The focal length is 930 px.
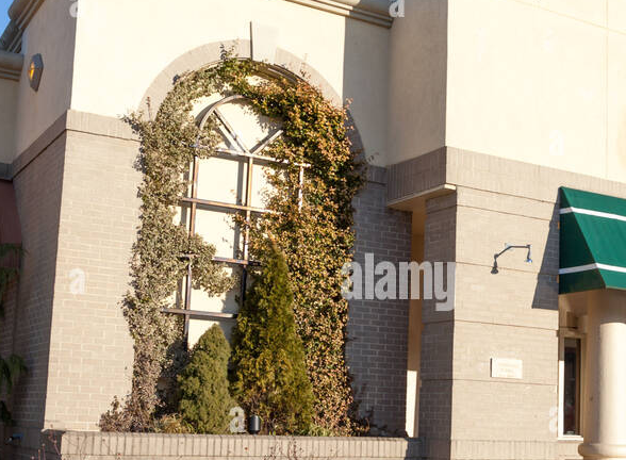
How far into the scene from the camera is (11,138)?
49.2ft

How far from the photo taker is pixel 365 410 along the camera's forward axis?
13018 mm

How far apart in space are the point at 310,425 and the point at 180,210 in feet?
11.1

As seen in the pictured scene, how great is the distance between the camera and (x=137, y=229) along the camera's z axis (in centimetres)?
1230

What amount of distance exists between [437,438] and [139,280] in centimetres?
435

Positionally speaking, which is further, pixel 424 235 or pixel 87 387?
pixel 424 235

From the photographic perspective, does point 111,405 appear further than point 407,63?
No

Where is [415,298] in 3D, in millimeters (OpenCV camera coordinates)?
(1594, 1063, 14275)

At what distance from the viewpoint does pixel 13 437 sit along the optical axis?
12295 millimetres

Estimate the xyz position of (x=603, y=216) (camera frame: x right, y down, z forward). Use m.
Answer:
(4.17, -0.20, 13.11)

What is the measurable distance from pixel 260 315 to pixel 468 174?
132 inches

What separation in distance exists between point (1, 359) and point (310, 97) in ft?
18.1

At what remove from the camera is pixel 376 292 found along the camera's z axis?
44.1ft

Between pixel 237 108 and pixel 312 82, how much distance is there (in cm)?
114

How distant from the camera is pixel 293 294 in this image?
41.8 ft

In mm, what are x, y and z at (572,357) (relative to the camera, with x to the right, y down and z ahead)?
(4416, 2153, 15376)

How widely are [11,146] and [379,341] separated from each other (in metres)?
6.47

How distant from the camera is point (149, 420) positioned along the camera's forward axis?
11.7 m

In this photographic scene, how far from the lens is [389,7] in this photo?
1425 centimetres

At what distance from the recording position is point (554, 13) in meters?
13.6
